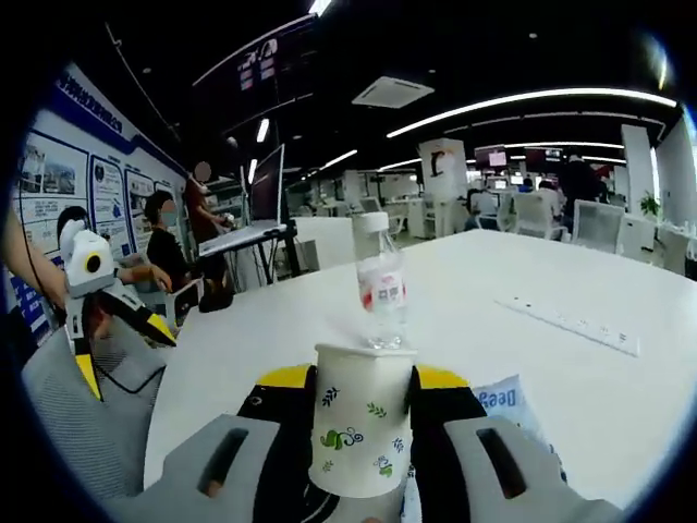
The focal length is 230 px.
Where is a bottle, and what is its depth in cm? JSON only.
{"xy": [378, 258], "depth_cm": 26.1}
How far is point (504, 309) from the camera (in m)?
0.330
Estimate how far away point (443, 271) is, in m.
0.540
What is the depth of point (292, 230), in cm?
78.1
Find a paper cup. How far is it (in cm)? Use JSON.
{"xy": [362, 430], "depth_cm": 8.2}
